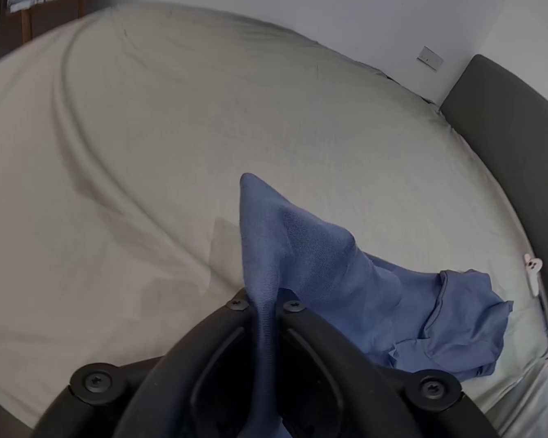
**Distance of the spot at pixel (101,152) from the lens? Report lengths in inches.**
9.1 inches

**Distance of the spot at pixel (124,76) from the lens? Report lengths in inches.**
12.8 inches

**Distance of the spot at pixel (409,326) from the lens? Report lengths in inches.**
8.7 inches

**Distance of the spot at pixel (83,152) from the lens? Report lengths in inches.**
8.7 inches

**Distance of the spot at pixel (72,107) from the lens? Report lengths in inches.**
9.7 inches

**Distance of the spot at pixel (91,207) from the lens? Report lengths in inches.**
7.7 inches

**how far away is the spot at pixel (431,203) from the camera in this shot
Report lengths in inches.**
16.6 inches

